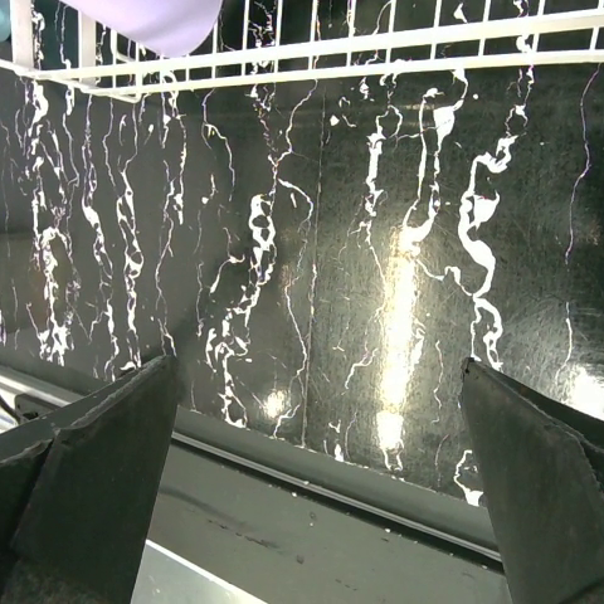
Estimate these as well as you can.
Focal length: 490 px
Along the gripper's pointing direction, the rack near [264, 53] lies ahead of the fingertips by 182 mm.
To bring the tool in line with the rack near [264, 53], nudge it left.
